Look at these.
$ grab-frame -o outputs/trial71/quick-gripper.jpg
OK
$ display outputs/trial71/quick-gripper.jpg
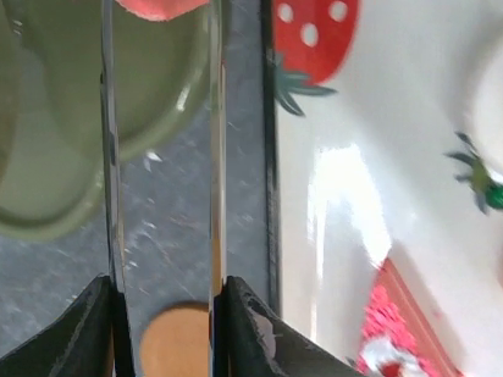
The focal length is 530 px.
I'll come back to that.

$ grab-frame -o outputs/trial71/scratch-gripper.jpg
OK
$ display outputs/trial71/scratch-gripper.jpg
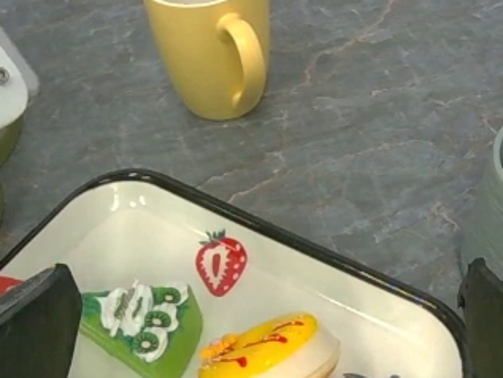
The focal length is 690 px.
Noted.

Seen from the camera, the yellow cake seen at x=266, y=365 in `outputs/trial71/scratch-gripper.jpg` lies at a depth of 290 millimetres.
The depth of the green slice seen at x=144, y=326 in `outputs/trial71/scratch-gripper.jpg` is 338 millimetres.
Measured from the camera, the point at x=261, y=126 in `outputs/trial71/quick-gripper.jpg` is 274 millimetres away.
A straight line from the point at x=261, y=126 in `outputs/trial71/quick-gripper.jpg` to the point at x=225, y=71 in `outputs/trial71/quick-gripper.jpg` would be 33 millimetres long.
